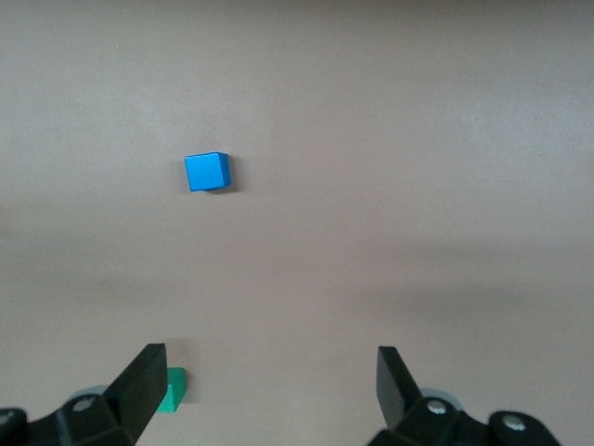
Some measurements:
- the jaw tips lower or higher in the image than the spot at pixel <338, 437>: higher
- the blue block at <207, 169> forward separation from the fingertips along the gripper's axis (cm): 35.2
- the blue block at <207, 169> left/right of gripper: left
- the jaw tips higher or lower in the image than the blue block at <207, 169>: lower
